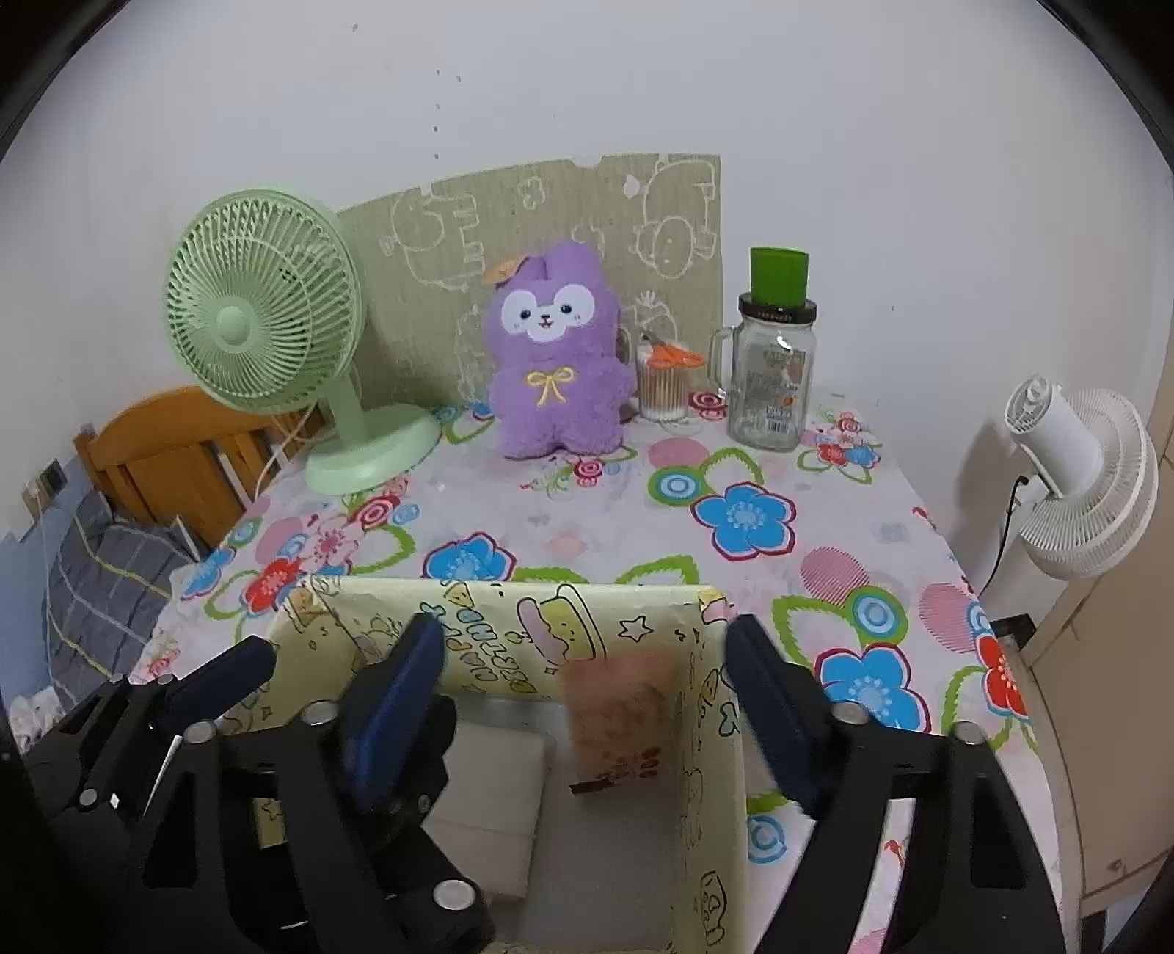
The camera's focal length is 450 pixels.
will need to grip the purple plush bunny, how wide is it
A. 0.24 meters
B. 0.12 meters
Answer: B
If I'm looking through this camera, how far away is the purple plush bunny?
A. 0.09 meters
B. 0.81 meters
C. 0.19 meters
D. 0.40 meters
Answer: D
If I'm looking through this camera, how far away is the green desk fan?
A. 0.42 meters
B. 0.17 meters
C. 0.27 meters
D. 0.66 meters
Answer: C
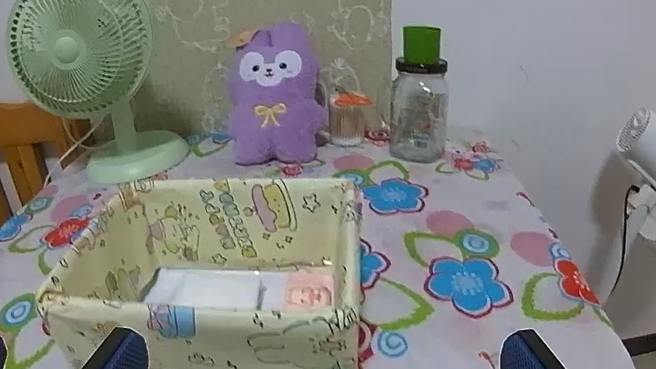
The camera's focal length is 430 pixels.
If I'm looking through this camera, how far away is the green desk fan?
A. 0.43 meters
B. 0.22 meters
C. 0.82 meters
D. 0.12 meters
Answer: A
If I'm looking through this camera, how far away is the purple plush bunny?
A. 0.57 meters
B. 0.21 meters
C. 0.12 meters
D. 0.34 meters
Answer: A
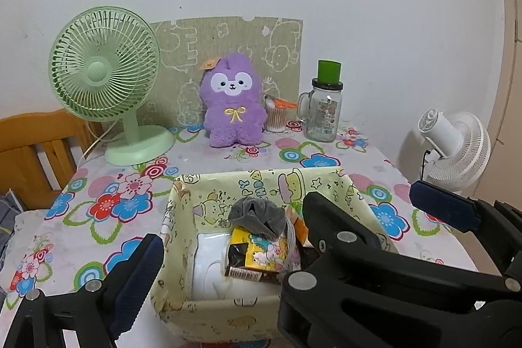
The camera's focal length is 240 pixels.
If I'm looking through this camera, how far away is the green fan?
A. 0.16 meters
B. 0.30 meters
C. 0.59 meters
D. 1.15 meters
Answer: B
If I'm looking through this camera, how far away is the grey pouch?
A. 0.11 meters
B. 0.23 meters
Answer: B
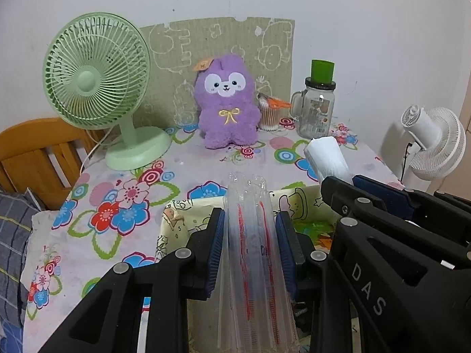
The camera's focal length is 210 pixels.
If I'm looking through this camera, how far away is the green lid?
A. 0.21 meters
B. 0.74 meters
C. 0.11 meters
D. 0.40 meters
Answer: D
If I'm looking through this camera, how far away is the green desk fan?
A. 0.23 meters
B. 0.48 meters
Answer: A
